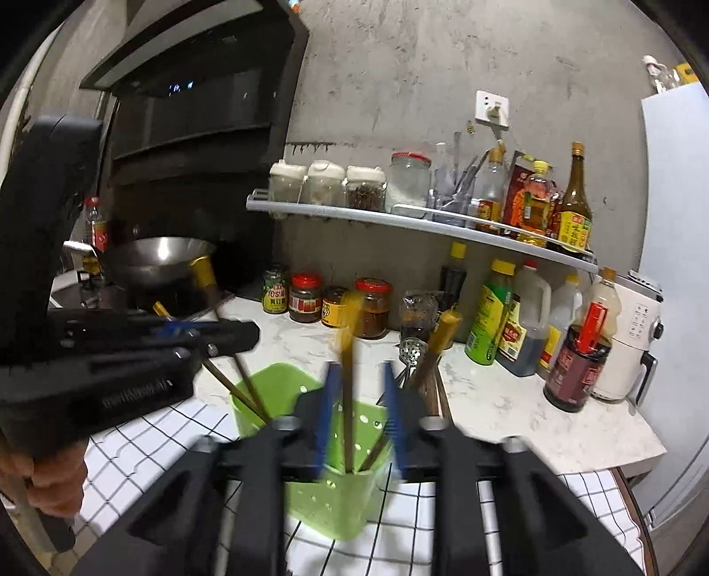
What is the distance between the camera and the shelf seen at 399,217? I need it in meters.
It's about 0.50 m away.
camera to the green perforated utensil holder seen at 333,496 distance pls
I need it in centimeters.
17 cm, roughly.
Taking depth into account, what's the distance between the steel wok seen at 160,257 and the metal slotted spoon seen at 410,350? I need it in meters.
0.77 m
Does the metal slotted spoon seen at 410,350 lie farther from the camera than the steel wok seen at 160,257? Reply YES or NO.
NO.
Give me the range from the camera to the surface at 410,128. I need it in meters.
Estimated at 0.55 m.
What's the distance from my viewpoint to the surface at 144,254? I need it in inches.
Roughly 25 in.
